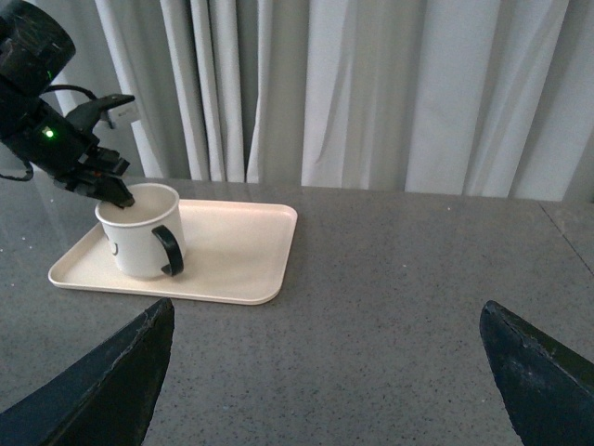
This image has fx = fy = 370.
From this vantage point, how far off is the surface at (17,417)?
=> The camera is 60 millimetres from the surface at (17,417).
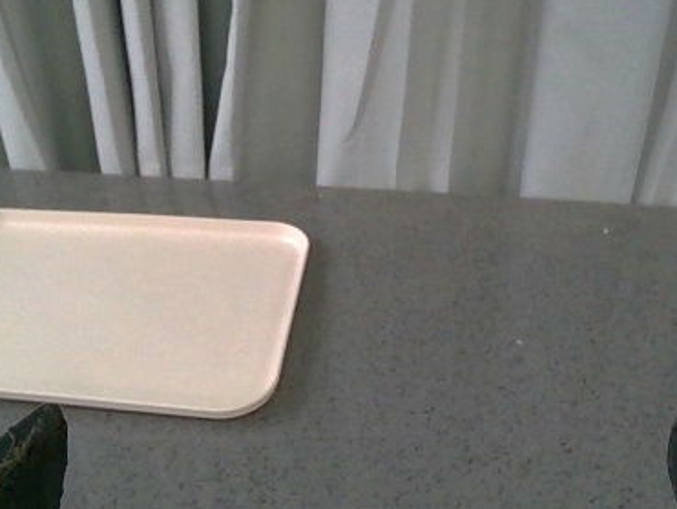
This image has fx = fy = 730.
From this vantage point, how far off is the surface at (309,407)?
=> The camera is 440 millimetres from the surface at (309,407).
